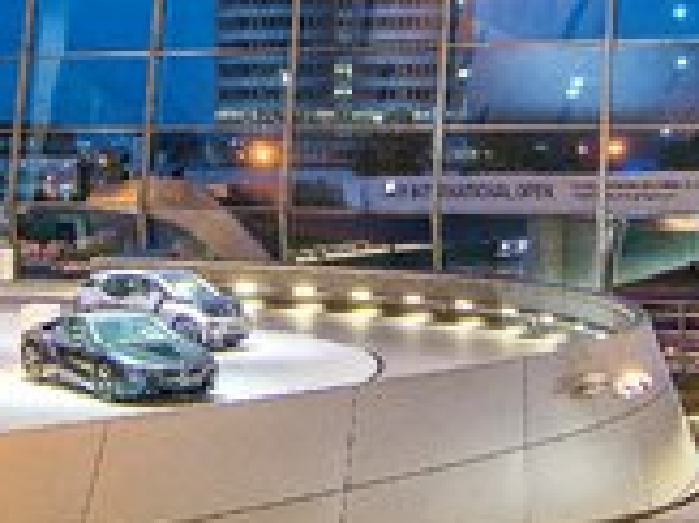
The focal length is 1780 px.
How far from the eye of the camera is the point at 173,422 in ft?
39.8

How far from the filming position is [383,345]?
21992 mm

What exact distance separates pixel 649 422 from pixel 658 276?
11242mm

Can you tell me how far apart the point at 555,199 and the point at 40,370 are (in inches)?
460

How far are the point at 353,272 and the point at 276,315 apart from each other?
4.44 feet

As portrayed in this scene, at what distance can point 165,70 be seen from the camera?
3139cm

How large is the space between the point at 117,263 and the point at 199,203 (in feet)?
14.2

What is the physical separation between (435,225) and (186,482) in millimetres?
17446

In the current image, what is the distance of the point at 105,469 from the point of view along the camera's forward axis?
38.6ft

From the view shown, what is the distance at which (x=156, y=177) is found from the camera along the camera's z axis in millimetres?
31688

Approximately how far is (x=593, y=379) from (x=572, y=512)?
4.01 feet

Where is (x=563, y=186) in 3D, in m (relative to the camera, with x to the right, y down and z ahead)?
(3.41, -1.20, 28.29)

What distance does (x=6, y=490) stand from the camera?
1143 cm

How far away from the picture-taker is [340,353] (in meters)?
21.1

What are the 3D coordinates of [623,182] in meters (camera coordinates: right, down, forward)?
(4.29, -1.25, 27.81)

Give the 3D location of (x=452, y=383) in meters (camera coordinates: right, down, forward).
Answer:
(0.82, 0.97, 14.21)

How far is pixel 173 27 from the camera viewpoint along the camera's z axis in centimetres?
3139

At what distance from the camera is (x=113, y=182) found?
32.3m
